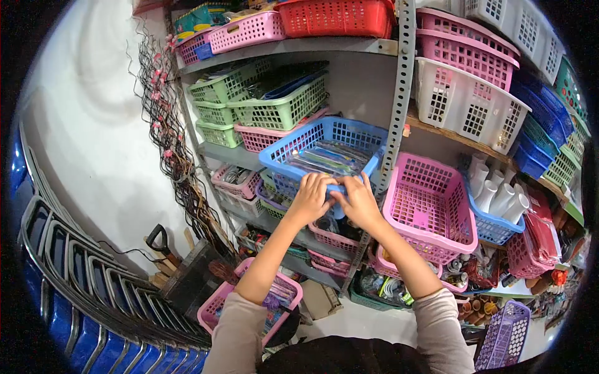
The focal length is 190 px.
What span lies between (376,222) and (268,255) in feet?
0.799

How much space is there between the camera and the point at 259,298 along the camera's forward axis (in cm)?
38.6

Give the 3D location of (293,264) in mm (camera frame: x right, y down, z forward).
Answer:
(-79, 602, 1361)

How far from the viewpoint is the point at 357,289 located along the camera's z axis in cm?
113.3

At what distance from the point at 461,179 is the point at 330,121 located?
604 mm

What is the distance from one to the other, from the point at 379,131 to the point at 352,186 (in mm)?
421

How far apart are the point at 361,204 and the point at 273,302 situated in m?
0.530

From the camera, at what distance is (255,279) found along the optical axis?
39.3 cm

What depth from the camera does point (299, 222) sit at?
41.9 centimetres

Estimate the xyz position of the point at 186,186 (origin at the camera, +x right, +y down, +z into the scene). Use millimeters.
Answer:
(-658, 5, 924)

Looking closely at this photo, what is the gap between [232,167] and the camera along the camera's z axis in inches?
43.60

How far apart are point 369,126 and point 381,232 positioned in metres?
0.487

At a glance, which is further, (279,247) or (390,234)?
(279,247)

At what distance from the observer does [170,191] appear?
2.784ft

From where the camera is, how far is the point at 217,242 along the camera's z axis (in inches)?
48.86

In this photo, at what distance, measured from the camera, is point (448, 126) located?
36.3 centimetres

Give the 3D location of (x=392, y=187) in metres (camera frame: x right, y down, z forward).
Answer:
(0.264, 0.006, 0.527)

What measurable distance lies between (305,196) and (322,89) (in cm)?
59.5

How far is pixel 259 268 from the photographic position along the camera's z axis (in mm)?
400
